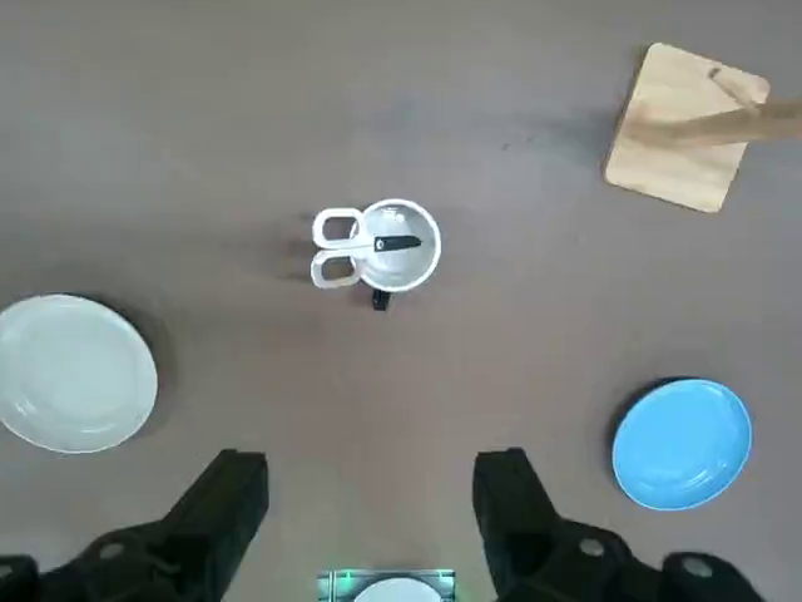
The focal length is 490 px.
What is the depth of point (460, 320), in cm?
61.7
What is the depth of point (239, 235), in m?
0.573
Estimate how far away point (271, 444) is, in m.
0.638
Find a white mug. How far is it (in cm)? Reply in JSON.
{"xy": [391, 270], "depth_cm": 53.4}
